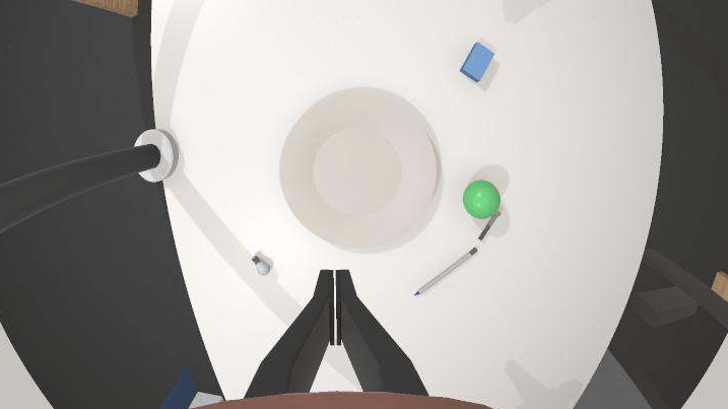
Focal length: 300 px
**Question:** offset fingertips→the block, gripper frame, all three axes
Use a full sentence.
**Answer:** In gripper coordinates, the offset from the fingertips to the block is 20 cm right, 19 cm up and 27 cm forward.

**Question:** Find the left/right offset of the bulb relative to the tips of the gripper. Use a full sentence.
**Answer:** The side-to-side move that centers the gripper on the bulb is 12 cm left.

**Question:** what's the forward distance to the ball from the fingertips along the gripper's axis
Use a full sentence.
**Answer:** Along the tool axis, the ball sits beyond the tool tip by 24 cm.

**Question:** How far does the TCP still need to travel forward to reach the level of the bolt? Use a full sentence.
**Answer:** The gripper's remaining advance to be level with the bolt is 28 cm.

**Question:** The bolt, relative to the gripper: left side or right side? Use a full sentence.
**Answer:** Horizontally, the bolt is offset from the gripper to the right.

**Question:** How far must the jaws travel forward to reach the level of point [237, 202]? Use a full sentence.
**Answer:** The fingertips would come level with point [237, 202] after a forward move of 33 cm.

